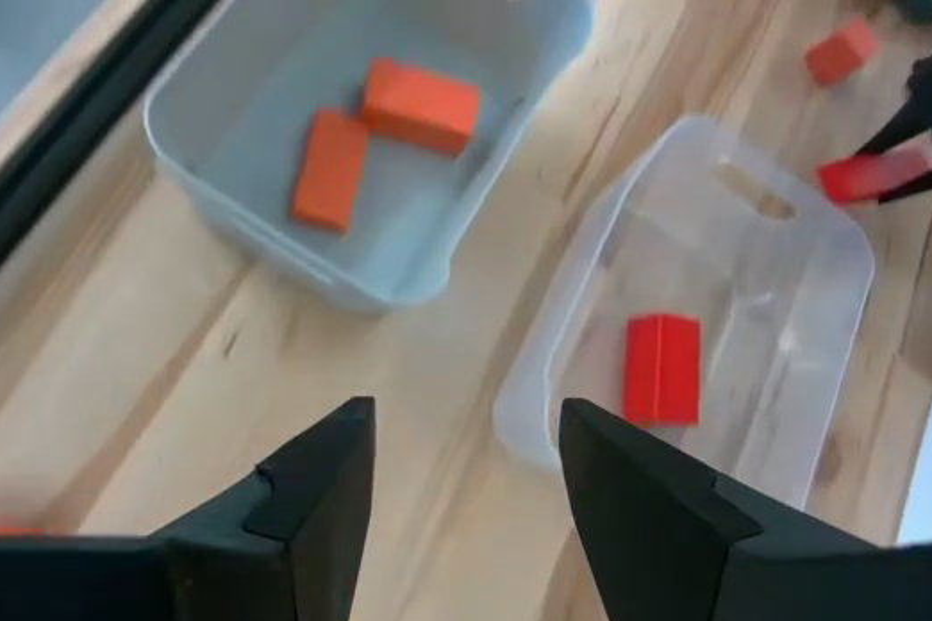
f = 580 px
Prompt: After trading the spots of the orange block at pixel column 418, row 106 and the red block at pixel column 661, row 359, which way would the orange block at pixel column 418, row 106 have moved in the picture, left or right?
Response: right

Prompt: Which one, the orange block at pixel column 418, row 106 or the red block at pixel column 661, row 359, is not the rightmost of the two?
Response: the orange block

